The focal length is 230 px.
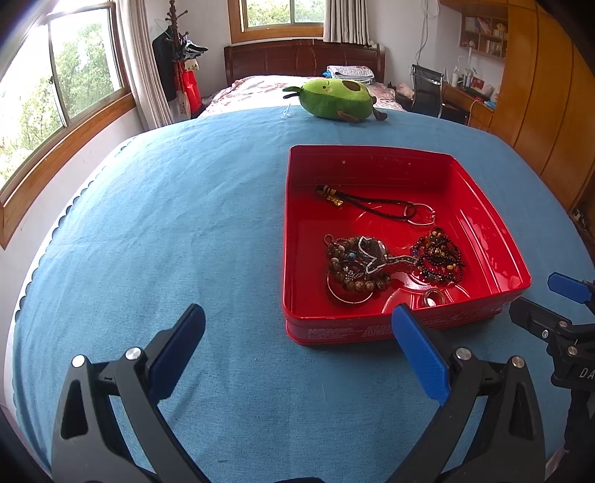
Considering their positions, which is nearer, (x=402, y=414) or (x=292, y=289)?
(x=402, y=414)

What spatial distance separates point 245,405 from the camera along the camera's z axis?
0.154m

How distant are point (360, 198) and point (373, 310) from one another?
0.526 feet

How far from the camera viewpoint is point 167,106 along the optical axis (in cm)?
147.7

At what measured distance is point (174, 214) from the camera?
30.0 centimetres

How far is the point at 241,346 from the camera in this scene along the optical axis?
0.187 metres

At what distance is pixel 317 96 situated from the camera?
443 millimetres

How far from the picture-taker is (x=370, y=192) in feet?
1.035

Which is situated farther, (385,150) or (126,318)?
(385,150)

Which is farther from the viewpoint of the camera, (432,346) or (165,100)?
(165,100)

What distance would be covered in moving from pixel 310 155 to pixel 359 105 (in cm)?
29.0

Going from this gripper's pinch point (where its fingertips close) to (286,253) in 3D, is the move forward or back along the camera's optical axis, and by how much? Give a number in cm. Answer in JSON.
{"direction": "forward", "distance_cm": 4.4}

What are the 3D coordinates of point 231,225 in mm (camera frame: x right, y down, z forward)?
(-85, -24, 279)

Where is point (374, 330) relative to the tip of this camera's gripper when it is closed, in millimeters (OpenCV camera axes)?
(58, 32, 33)

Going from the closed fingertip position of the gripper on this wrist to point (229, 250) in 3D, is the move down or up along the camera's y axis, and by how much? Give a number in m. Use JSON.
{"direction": "up", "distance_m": 0.028}

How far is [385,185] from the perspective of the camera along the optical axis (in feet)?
1.050

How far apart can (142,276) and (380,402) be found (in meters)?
0.291

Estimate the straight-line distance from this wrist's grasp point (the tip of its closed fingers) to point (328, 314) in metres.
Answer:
0.084

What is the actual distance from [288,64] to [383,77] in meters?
1.090

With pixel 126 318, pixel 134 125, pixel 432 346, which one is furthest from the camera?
pixel 134 125

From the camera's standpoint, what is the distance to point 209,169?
370 millimetres

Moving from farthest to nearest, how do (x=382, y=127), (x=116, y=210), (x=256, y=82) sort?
(x=256, y=82) → (x=382, y=127) → (x=116, y=210)

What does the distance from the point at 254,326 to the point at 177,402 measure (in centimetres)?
10.9

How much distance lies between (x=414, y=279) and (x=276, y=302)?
14.7 cm

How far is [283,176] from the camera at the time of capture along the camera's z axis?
1.115ft

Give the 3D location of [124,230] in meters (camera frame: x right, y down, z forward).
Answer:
(-0.280, -0.023, 0.286)

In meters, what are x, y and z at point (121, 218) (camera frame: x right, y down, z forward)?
(-0.308, -0.046, 0.306)
